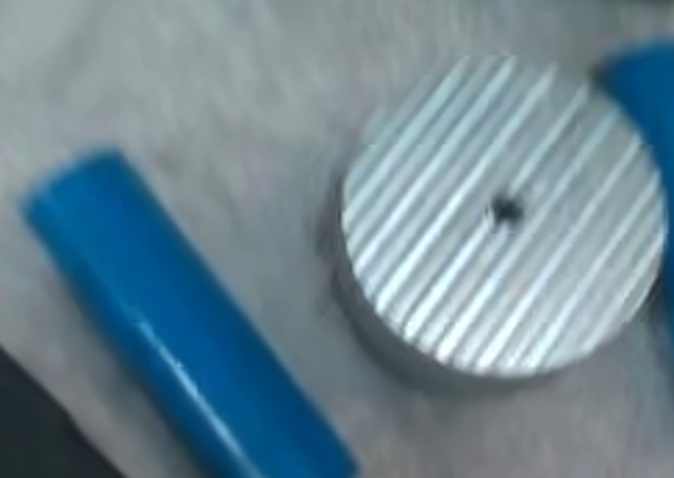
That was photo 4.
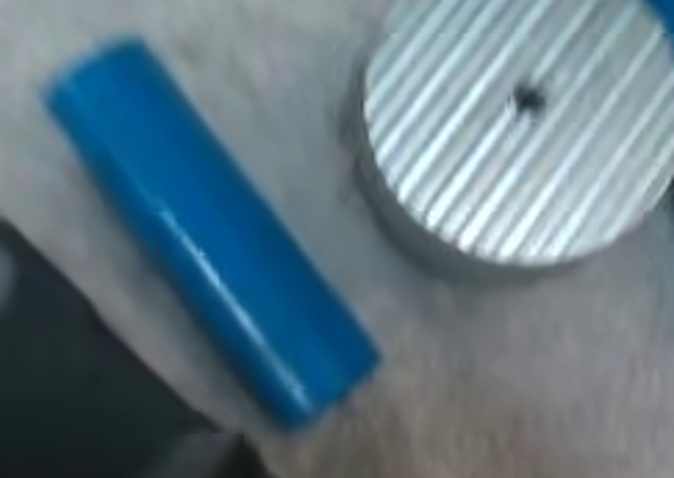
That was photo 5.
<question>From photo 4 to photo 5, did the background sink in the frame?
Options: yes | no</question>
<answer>no</answer>
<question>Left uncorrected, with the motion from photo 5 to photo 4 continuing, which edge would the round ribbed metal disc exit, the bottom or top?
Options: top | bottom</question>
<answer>bottom</answer>
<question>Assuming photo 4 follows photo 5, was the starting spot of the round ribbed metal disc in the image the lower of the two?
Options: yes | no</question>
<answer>no</answer>
